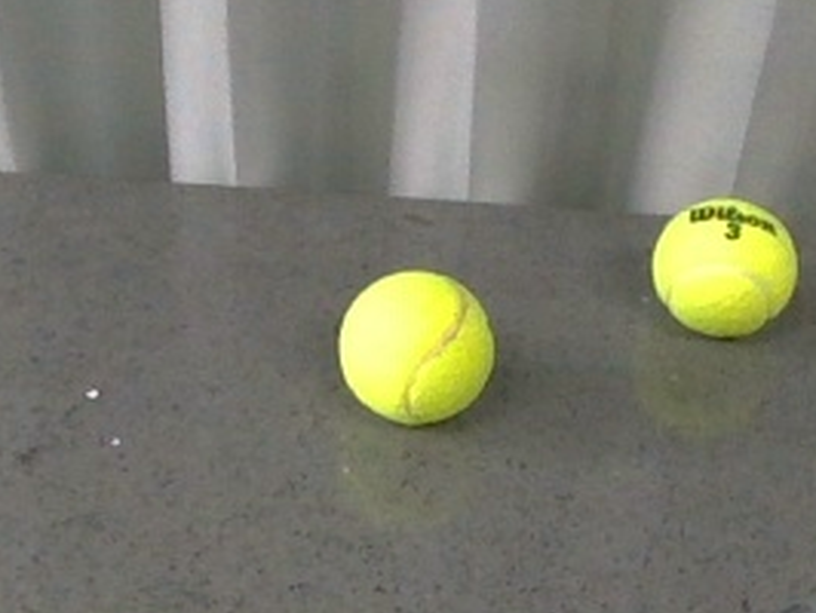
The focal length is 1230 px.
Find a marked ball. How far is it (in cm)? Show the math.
Location: (722, 258)
Edges: (654, 268), (796, 268)
Span in the image = 796 - 654 = 142 px
True span ~ 6.7 cm
Distance from the camera = focal length * true span / span in the image = 1230 * 6.7 / 142 = 58.0 cm
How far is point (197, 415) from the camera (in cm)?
53.6
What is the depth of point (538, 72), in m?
0.681
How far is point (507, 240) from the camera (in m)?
0.687
